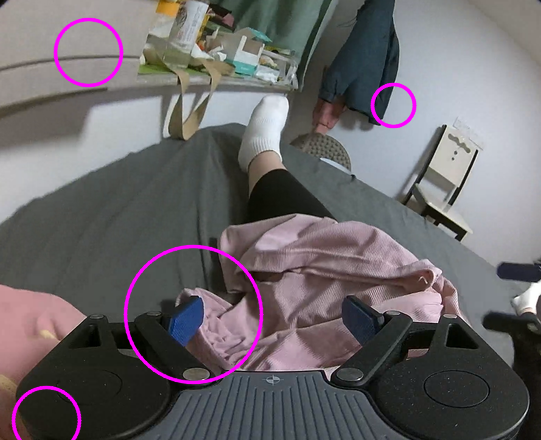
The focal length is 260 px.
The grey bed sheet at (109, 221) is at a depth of thirty centimetres.
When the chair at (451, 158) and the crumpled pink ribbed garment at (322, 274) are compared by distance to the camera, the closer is the crumpled pink ribbed garment.
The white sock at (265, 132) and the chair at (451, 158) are one hundred sixty-eight centimetres apart.
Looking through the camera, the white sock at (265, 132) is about fifty-four centimetres away.
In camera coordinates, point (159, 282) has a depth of twenty-six centimetres.
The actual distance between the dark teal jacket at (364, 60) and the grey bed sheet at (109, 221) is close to one hundred thirty-eight centimetres.
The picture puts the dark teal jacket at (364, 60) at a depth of one hundred fourteen centimetres.
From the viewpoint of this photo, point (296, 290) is twenty-five centimetres away.
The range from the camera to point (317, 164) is seventy-seven centimetres.
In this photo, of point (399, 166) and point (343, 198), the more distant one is point (399, 166).
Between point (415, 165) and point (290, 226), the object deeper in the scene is point (415, 165).
